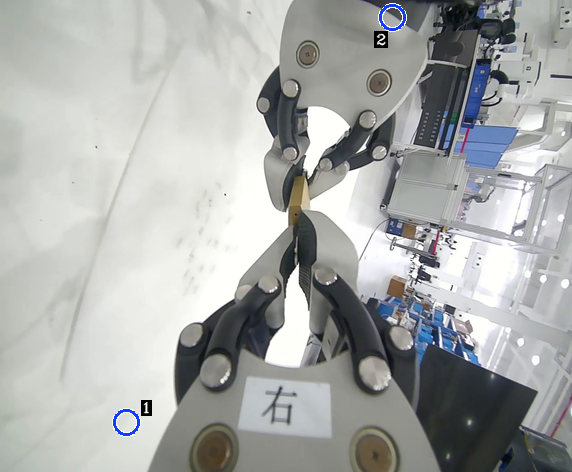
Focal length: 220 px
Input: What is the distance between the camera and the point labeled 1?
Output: I'd estimate 7.8 in.
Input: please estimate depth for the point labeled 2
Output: 3.3 in from the camera.
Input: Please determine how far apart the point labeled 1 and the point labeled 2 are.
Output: They're about 15.2 in apart.
